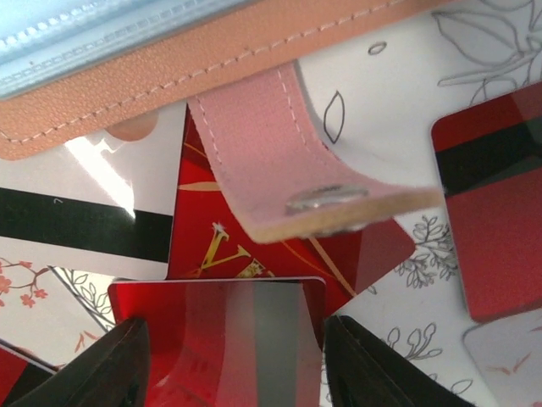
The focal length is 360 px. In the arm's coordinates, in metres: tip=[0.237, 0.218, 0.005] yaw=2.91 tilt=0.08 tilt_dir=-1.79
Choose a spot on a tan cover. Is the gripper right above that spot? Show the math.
Tan cover: at (276, 30)
Spot straight below the gripper: (241, 336)
Gap right in the image ≈ 0.008 m
Gap up in the image ≈ 0.072 m
Image right, in the arm's axes = (cos(yaw), sin(yaw)) = (cos(2.91), sin(2.91)) = (-0.973, 0.230)
Image up, in the arm's axes = (-sin(yaw), cos(yaw)) = (-0.230, -0.973)
Move = gap right × image right + gap up × image up = 0.008 × (-0.973, 0.230) + 0.072 × (-0.230, -0.973) = (-0.024, -0.068) m
New position = tip + move = (0.237, 0.218) + (-0.024, -0.068) = (0.213, 0.150) m
Length of the move = √((-0.024)² + (-0.068)²) = 0.072 m
Lined up (within 0.02 m)? 0.072 ≥ 0.02, so no
